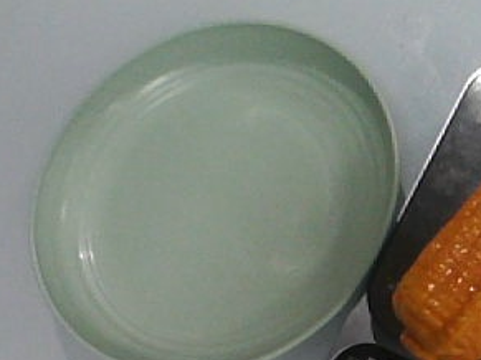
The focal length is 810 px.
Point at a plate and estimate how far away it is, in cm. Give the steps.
Pixel: (220, 187)
Opposite edges: (68, 324), (364, 78)
Size in the image = √((364 − 68)² + (324 − 78)²) = 385 px
Actual size ≈ 19.0 cm
Depth = focal length × actual size ÷ size in the image = 810 × 19.0 ÷ 385 = 40.0 cm
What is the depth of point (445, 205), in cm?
35.6
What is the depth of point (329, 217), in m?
0.400
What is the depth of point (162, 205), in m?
0.433
